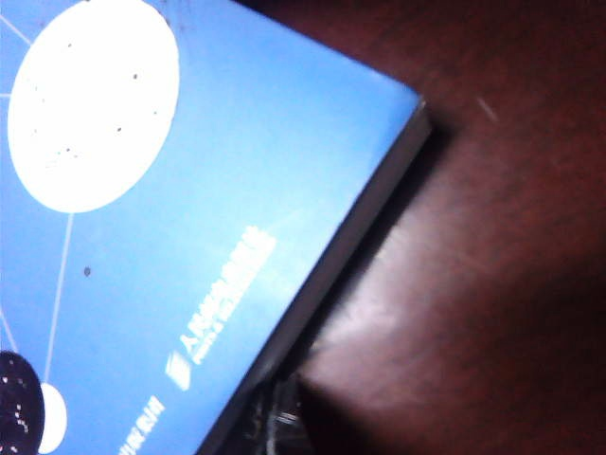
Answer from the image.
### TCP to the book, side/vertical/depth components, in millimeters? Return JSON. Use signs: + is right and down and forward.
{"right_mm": -14, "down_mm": -46, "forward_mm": 23}

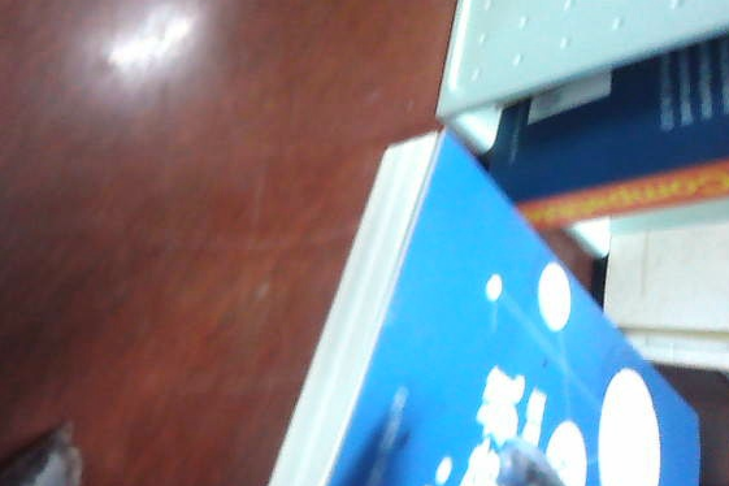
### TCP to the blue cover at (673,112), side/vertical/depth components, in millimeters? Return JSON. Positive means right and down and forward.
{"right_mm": 101, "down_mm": -27, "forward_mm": 98}

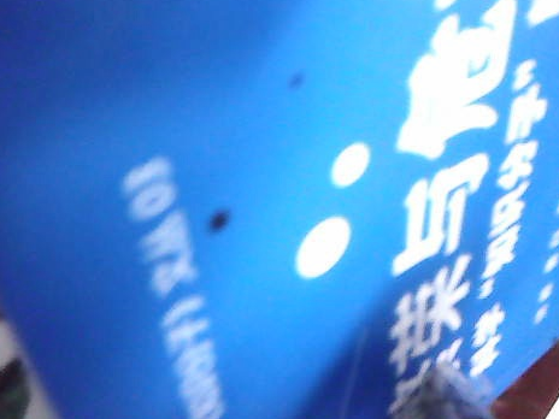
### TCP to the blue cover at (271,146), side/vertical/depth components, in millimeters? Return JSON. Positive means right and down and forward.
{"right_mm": 9, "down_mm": -55, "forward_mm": -18}

